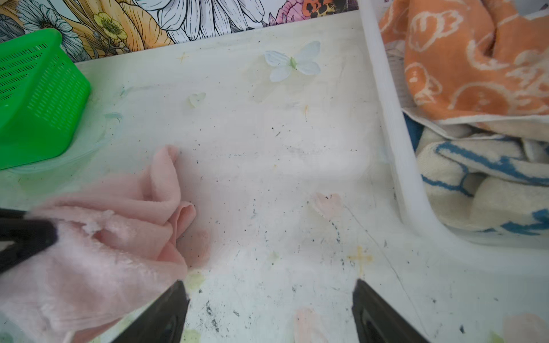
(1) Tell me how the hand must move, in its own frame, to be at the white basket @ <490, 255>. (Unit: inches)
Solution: right 4.9 in, up 0.2 in, forward 0.6 in
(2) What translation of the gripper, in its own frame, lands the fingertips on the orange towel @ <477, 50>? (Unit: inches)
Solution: right 7.1 in, up 4.2 in, forward 5.2 in
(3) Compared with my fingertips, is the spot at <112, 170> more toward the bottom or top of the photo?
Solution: top
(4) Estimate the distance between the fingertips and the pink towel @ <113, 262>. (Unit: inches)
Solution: approximately 4.8 in
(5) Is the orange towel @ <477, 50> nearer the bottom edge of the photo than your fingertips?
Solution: no
